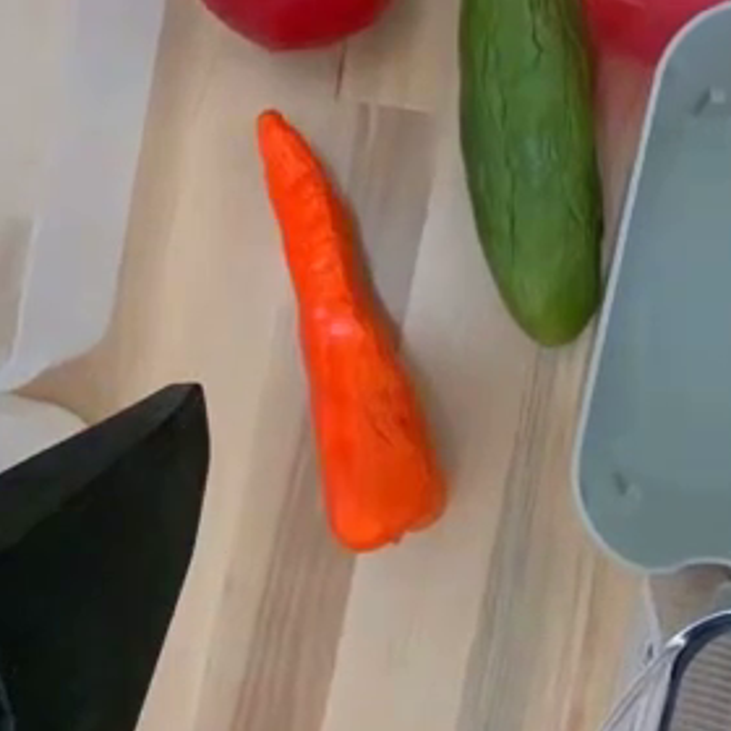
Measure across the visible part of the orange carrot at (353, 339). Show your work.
Physical size ≈ 12.2 cm
Edges: (318, 159), (393, 538)
Size in pixels = √((393 − 318)² + (538 − 159)²) = 386 px
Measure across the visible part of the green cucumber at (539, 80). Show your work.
Physical size ≈ 3.8 cm
Edges: (463, 85), (591, 77)
Size in pixels = √((591 − 463)² + (85 − 77)²) = 128 px
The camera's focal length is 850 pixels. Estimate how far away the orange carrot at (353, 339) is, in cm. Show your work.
Distance from the camera = focal length × physical size ÷ size in pixels = 850 × 12.2 ÷ 386 = 26.9 cm
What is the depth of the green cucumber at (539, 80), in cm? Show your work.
Distance from the camera = focal length × physical size ÷ size in pixels = 850 × 3.8 ÷ 128 = 25.2 cm
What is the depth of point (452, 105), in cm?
28.7
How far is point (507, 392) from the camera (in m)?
0.281
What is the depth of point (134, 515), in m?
0.085
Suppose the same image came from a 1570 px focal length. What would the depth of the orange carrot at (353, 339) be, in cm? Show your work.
Distance from the camera = focal length × physical size ÷ size in pixels = 1570 × 12.2 ÷ 386 = 49.6 cm
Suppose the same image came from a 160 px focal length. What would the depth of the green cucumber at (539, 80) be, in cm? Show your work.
Distance from the camera = focal length × physical size ÷ size in pixels = 160 × 3.8 ÷ 128 = 4.8 cm
